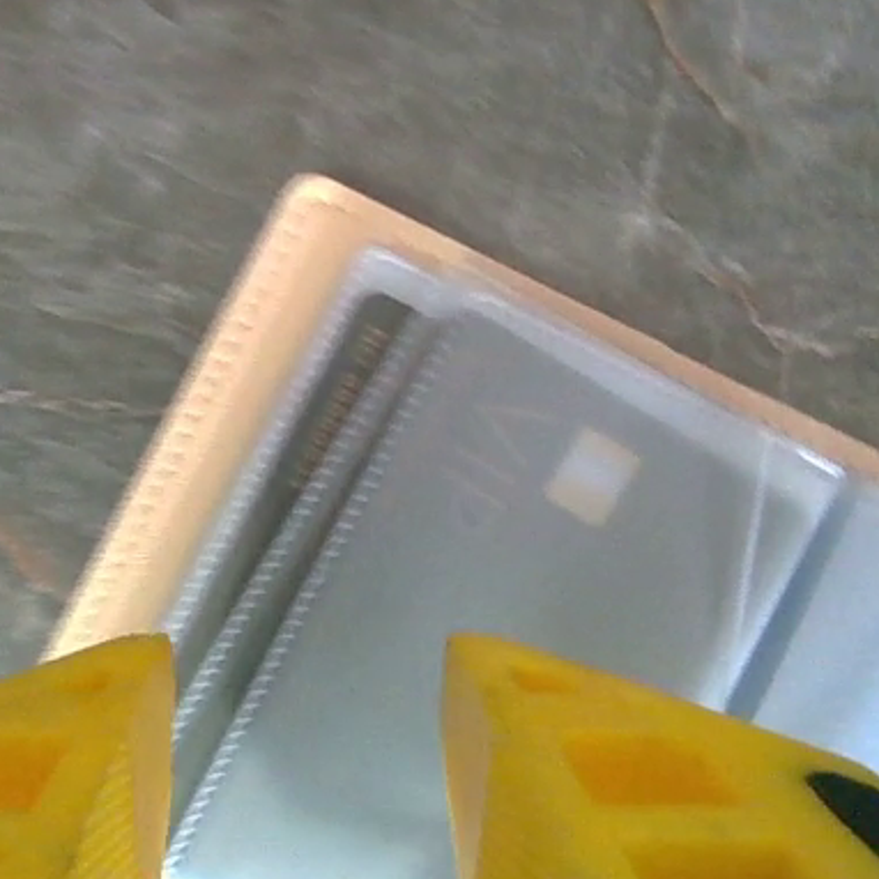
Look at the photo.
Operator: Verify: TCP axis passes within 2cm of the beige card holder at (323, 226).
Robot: no
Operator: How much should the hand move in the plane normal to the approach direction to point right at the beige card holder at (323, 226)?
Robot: Shift 0.002m right and 0.030m up.
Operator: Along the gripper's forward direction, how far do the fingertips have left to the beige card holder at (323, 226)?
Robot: That'd be 0.055m.
